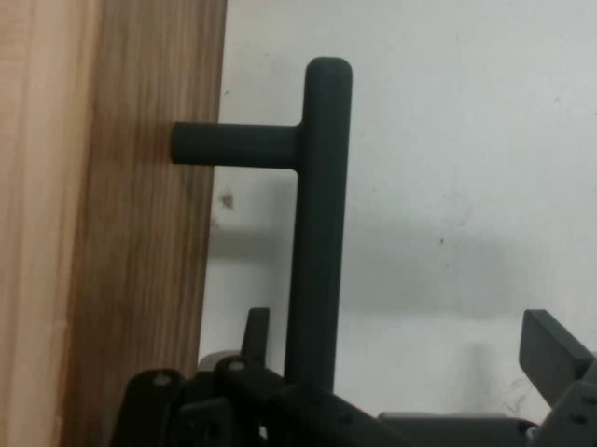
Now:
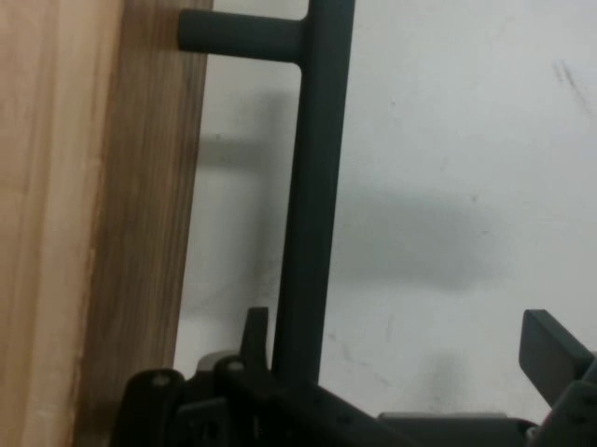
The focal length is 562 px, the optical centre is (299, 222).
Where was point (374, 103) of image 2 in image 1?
out of view
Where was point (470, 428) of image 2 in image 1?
on the gripper
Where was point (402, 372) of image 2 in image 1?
out of view
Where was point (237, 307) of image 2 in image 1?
hidden
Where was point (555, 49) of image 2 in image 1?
out of view
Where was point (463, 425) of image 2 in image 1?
on the gripper
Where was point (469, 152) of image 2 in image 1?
out of view
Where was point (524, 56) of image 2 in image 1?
out of view
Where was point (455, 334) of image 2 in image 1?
out of view
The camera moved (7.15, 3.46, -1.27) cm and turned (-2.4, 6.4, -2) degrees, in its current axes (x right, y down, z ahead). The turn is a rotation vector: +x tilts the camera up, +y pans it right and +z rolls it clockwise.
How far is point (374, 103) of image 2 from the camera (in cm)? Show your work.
In image 1: out of view, so can't triangulate
Depth by eye ≈ 25.6 cm
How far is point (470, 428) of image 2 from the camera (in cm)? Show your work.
In image 1: it moves with the camera, so can't triangulate
Depth by eye ≈ 10.8 cm
